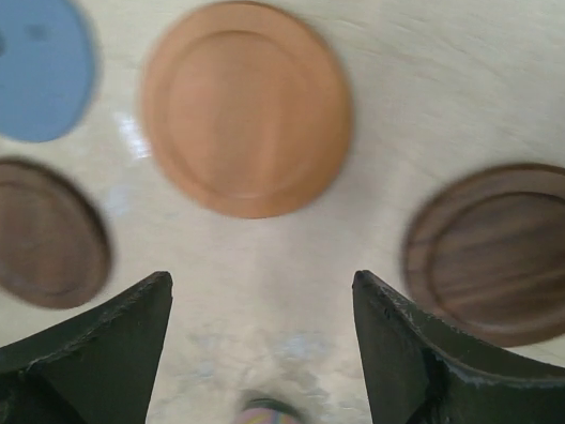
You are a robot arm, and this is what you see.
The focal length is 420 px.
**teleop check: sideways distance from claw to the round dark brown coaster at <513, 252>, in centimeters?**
10.7 cm right.

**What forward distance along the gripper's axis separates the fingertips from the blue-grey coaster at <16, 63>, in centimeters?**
9.4 cm.

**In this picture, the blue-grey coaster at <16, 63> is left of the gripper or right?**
Left.

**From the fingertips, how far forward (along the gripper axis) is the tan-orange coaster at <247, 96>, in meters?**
0.067 m.

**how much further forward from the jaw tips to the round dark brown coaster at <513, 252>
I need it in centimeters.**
2.5 cm.

